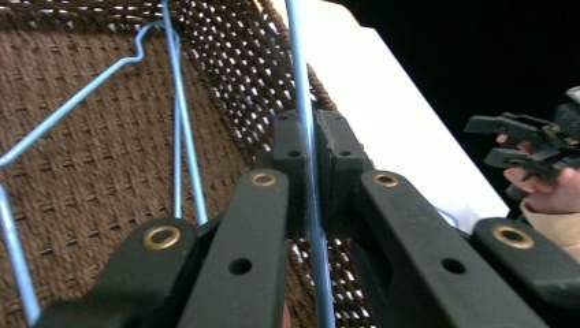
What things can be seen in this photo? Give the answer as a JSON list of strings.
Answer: ["brown woven basket", "light blue cable", "black gripper jaws", "white flat surface", "hand", "second black gripper"]
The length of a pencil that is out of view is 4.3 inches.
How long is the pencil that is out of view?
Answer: The pencil is 4.3 inches long.
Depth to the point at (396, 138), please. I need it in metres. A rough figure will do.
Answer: Looks like 0.49 meters.
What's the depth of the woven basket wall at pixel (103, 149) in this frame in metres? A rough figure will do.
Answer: 0.22 meters from the camera.
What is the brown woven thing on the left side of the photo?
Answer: It looks like a woven basket.
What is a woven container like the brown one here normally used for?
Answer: Holding or storing things
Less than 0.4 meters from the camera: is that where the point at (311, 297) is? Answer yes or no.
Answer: yes
